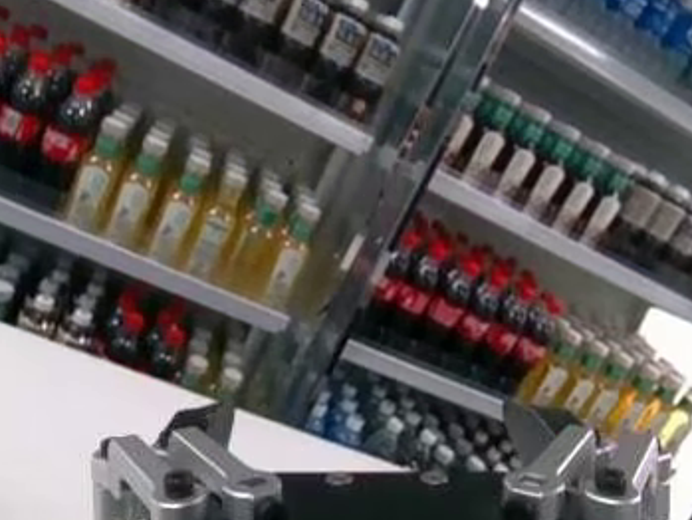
How far away does pixel 137,308 sit from the point where this was shot (m)? Number only.
1.21
Find the depth of pixel 110,298. Measure in m. Number only.
1.26
Give me the depth of pixel 54,219. Measure in m. Number only.
1.06
depth from camera for pixel 4,151
Measure in m. Number only.
1.04
Now find how far pixel 627,215 is from pixel 137,308. Measure in m. Number only.
1.00
Can you estimate how far pixel 54,219 is from pixel 683,403 (m)? Number only.
1.37
